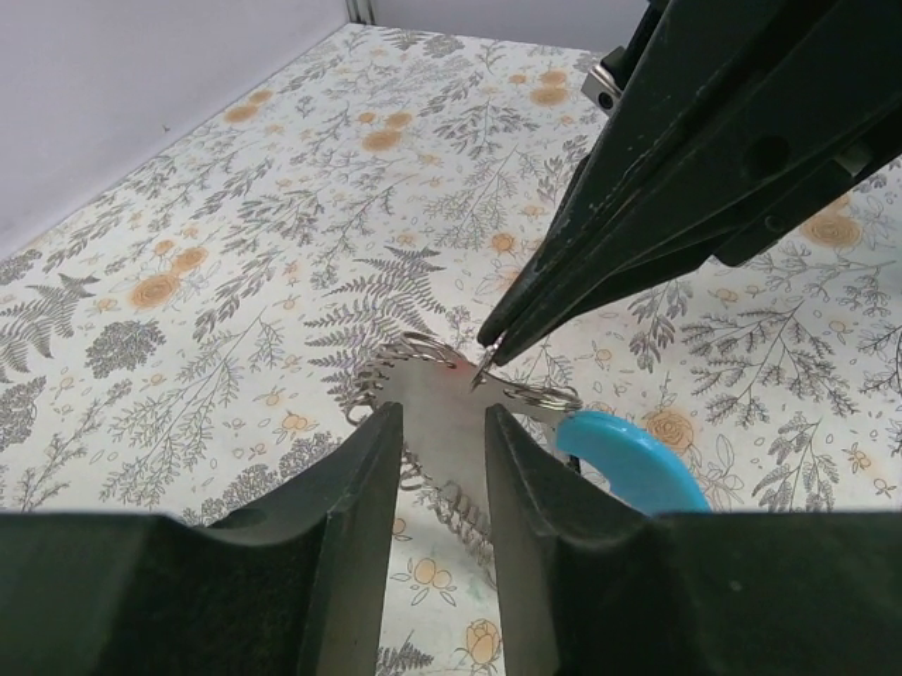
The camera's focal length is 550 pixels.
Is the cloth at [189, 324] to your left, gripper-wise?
Yes.
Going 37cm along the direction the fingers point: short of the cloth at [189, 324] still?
No.
